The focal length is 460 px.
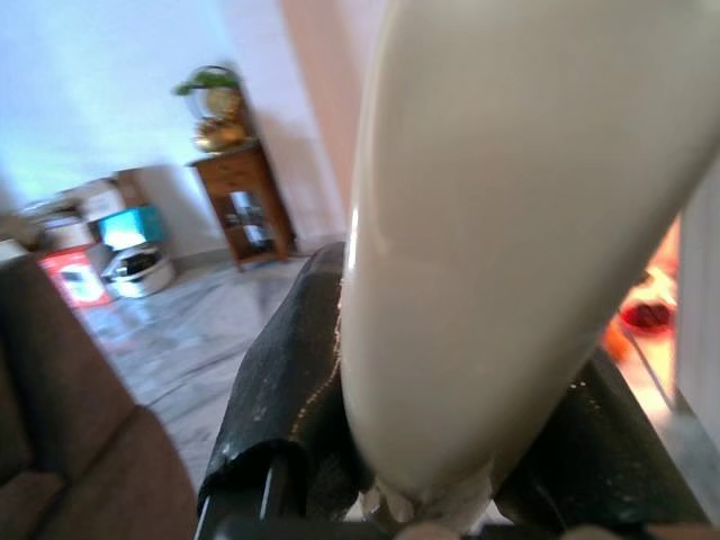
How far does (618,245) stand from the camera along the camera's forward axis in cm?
5.8

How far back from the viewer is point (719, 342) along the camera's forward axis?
2.745ft

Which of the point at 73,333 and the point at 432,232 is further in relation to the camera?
the point at 73,333

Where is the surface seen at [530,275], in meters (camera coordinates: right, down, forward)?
(0.023, 0.001, 0.062)

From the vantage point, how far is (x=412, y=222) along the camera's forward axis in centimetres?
6.2

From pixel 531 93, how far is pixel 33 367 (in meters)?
0.974

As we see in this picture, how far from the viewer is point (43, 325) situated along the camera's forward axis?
32.18 inches

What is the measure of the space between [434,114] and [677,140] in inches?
1.13

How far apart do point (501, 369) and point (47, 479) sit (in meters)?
0.979

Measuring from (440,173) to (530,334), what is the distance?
26mm

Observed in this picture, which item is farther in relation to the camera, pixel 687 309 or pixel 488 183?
pixel 687 309

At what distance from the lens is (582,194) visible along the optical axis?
56 millimetres

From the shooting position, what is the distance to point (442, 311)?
2.59 inches

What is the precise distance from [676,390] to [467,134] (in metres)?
1.309

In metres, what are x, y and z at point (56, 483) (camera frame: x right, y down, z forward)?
(-0.526, 0.381, 0.797)

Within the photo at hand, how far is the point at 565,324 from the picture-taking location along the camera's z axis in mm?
62

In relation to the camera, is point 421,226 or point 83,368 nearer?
point 421,226

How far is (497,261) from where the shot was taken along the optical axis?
0.062m

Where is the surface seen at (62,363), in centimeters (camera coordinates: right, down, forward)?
(-54.1, 18.1, 83.3)

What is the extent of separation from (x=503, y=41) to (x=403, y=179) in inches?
0.80

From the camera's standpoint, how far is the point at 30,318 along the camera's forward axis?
806mm
